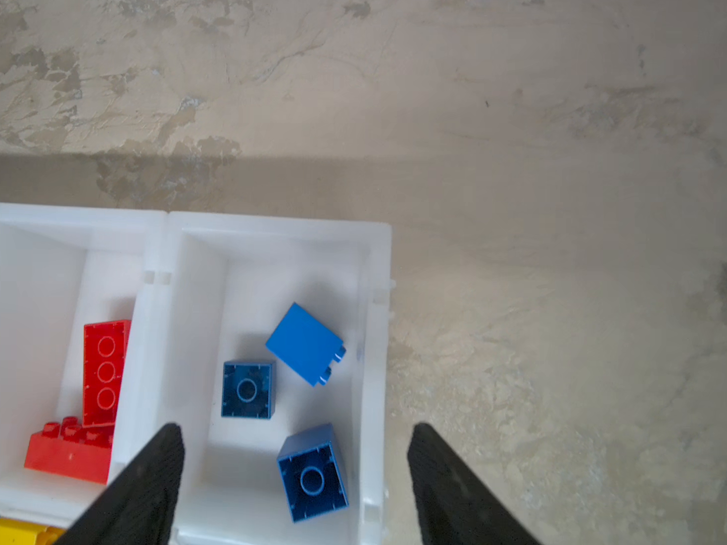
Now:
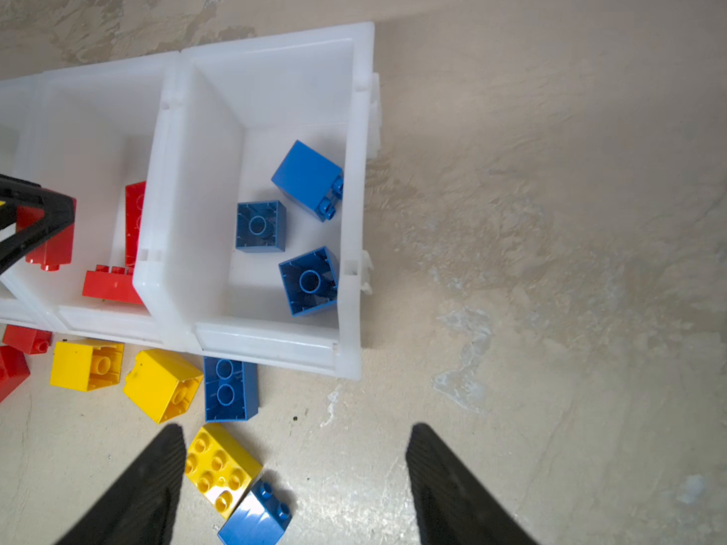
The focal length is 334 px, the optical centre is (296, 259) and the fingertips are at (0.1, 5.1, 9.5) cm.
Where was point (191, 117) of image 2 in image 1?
[178, 292]
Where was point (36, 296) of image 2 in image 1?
out of view
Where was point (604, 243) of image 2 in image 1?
[588, 423]
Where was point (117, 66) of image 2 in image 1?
[85, 214]
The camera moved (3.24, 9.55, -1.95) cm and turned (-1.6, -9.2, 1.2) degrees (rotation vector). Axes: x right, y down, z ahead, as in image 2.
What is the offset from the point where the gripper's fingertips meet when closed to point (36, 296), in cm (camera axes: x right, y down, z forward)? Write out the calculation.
Same point in image 1: out of view, so can't triangulate
Estimated depth ≈ 24.8 cm
Right of the camera = (x − centre x) × depth / focal length = (36 − 296) × 24.8 / 334 = -19.3 cm
Down from the camera = (y − centre y) × depth / focal length = (296 − 259) × 24.8 / 334 = 2.7 cm
From the fingertips = (right, down, depth) − fingertips = (-19.3, 2.7, 24.8) − (0.1, 5.1, 9.5) = (-19.4, -2.4, 15.3) cm
Between the fingers? no
